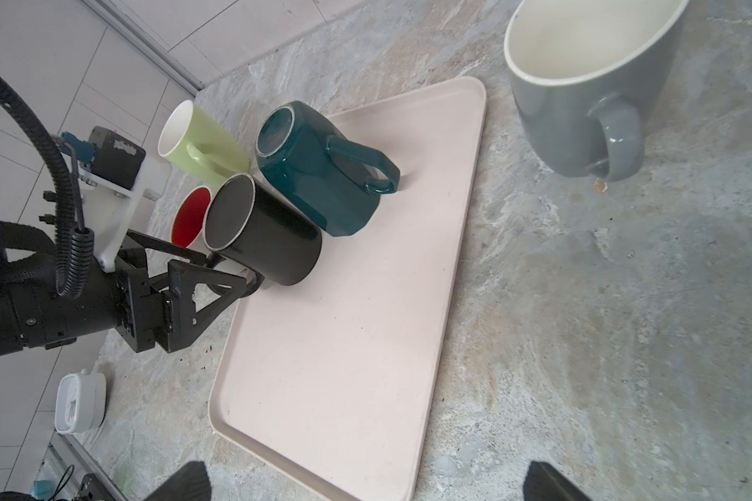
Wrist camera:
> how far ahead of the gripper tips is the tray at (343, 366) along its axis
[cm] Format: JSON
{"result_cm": 19.0}
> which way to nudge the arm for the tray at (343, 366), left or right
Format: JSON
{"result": "left"}
